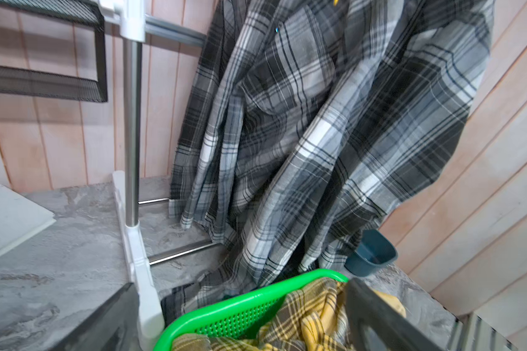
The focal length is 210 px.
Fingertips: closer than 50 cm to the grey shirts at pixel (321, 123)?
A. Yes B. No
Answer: A.
